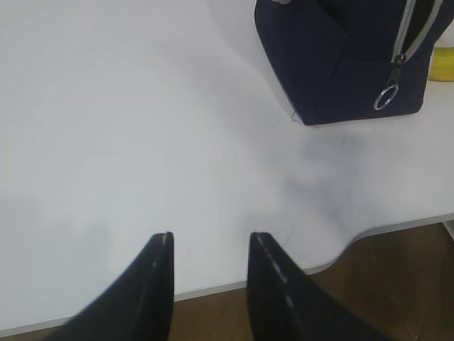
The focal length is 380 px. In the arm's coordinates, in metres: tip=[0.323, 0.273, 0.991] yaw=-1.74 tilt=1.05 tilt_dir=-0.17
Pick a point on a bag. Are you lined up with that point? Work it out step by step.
Bag: at (330, 54)
Spot straight below the gripper: below the image
Offset right in the image ~ 0.123 m
Offset up in the image ~ 0.279 m
Image right, in the arm's axes = (cos(yaw), sin(yaw)) = (cos(-1.74), sin(-1.74)) = (-0.168, -0.986)
Image up, in the arm's axes = (-sin(yaw), cos(yaw)) = (0.986, -0.168)
Move = offset right * image right + offset up * image up = 0.123 * (-0.168, -0.986) + 0.279 * (0.986, -0.168) = (0.254, -0.168) m
Target = tip + move = (0.323, 0.273) + (0.254, -0.168) = (0.577, 0.105) m
Distance to move = sqrt(0.254**2 + (-0.168)**2) = 0.305 m
Lined up (within 0.02 m)? 0.305 >= 0.02, so no
